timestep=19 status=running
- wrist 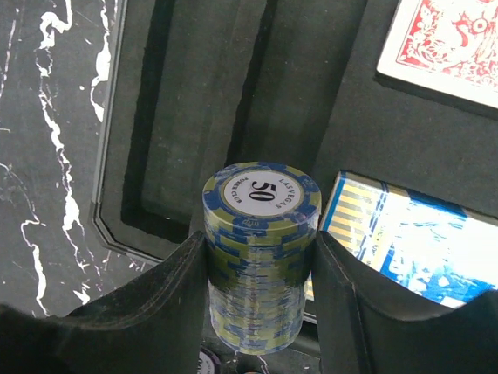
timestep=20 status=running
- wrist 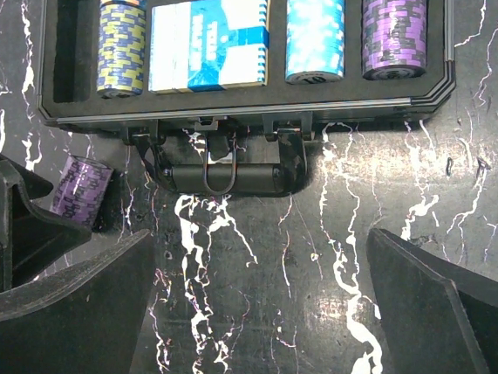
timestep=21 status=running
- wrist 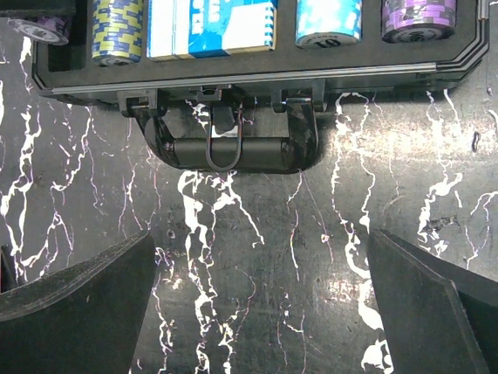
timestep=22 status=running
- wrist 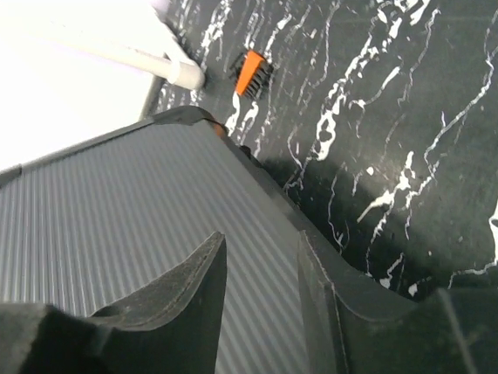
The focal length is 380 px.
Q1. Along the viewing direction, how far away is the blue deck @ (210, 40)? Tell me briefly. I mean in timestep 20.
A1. I'd estimate 0.272 m.

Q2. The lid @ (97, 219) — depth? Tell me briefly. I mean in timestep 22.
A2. Depth: 0.268 m.

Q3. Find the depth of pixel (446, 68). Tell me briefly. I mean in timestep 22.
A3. Depth: 0.244 m.

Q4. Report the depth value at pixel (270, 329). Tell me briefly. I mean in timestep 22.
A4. I'd say 0.190 m.

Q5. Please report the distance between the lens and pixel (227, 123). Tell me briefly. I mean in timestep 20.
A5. I'd estimate 0.287 m.

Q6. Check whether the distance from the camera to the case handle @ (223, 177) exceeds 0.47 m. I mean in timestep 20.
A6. no

